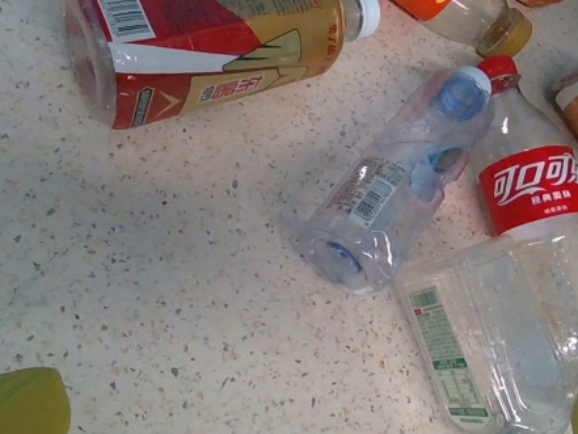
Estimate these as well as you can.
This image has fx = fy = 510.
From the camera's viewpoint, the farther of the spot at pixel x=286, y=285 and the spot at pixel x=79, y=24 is the spot at pixel x=286, y=285.
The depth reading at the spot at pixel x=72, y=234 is ten inches.
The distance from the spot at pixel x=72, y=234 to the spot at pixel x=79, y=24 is four inches.
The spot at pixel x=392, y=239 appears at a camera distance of ten inches.
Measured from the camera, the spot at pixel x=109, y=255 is ten inches away.
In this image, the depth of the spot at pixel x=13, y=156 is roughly ten inches.
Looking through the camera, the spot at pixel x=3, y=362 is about nine inches away.
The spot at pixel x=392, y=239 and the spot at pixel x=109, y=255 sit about six inches from each other.
